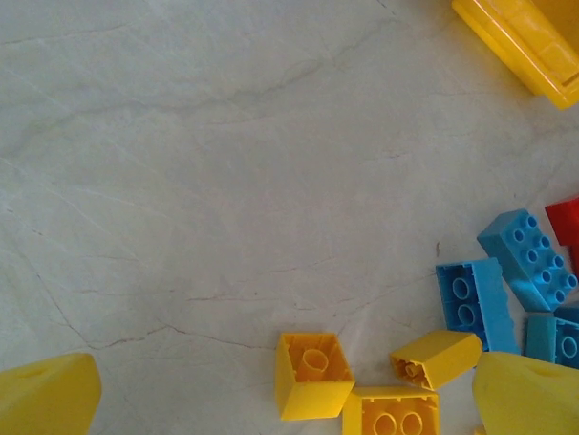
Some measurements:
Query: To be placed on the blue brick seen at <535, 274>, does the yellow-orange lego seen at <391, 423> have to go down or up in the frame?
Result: Up
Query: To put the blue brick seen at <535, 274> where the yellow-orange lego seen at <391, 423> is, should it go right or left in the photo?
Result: Left
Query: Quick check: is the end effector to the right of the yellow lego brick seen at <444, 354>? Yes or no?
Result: No
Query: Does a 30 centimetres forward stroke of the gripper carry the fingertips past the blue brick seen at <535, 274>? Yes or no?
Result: Yes
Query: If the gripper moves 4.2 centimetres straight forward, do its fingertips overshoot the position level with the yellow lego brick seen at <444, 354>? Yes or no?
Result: No
